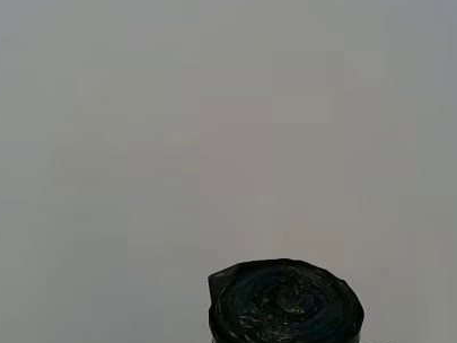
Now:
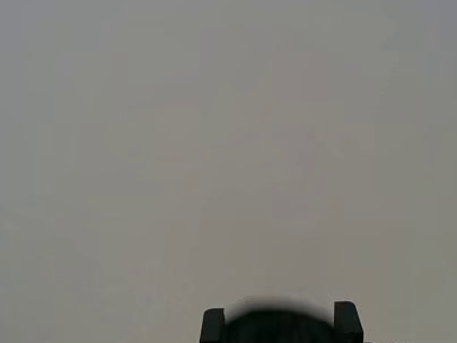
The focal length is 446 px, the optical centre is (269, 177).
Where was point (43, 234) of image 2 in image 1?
[279, 237]
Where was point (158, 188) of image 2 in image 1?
[379, 209]
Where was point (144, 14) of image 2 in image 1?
[385, 66]
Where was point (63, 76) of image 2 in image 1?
[312, 113]
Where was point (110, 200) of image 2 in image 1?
[337, 215]
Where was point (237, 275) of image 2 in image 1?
[440, 290]
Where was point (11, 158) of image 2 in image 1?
[262, 175]
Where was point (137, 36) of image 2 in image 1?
[377, 84]
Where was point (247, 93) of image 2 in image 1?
out of view
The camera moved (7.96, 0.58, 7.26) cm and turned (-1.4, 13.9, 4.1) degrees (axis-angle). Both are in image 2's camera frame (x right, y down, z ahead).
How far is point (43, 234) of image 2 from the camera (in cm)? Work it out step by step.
Same point in image 1: (279, 237)
Lens distortion: small
Without the rotation = (279, 237) rotated by (1.4, -13.9, -4.1) degrees = (173, 230)
Disparity in x = 173 − 43 = 130 px
Pixels from centre = 173 − 269 = -96 px
Depth = (focal length × move right − pixels from centre × move ahead) ÷ disparity = (446 × 7.96 − (-96) × 7.26) ÷ 130 = (3550.16 − (-696.96)) ÷ 130 = 4247.12 ÷ 130 = 32.7 cm
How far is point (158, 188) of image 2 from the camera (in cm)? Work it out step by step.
Same point in image 1: (379, 209)
Lens distortion: small
Without the rotation = (379, 209) rotated by (1.4, -13.9, -4.1) degrees = (270, 193)
Disparity in x = 270 − 158 = 112 px
Pixels from centre = 270 − 269 = 1 px
Depth = (focal length × move right − pixels from centre × move ahead) ÷ disparity = (446 × 7.96 − 1 × 7.26) ÷ 112 = (3550.16 − 7.26) ÷ 112 = 3542.9 ÷ 112 = 31.6 cm
